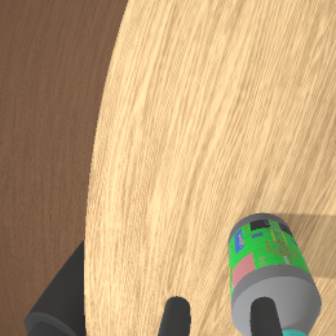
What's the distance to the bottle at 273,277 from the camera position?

Around 6.1 in.

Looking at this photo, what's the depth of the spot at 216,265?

Around 10.7 in.

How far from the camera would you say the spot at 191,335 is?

Around 11.9 in.

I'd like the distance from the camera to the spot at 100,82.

Around 46.8 in.

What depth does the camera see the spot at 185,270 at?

Around 11.0 in.

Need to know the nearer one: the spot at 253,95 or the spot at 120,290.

The spot at 253,95.

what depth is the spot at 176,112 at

Around 9.4 in.

